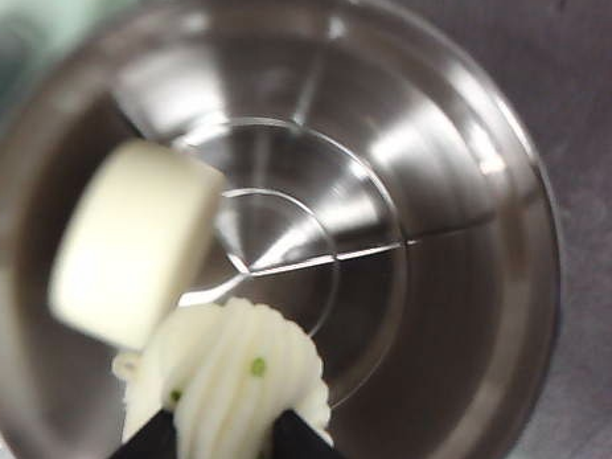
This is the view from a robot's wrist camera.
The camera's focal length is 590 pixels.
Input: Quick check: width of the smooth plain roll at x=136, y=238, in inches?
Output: 1.6 inches
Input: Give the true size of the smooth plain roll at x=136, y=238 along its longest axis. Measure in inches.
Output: 2.4 inches
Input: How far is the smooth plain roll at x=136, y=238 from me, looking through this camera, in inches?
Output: 6.7 inches
